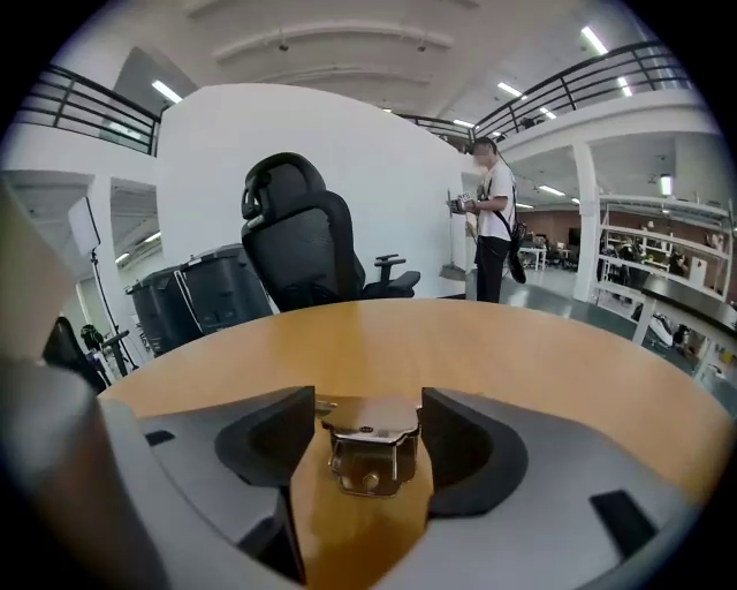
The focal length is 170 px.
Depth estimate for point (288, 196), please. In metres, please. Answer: 0.42
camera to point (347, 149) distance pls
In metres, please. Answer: 1.62
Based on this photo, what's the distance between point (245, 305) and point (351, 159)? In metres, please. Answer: 1.91
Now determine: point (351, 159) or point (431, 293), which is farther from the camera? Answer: point (431, 293)
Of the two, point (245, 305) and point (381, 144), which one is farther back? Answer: point (381, 144)
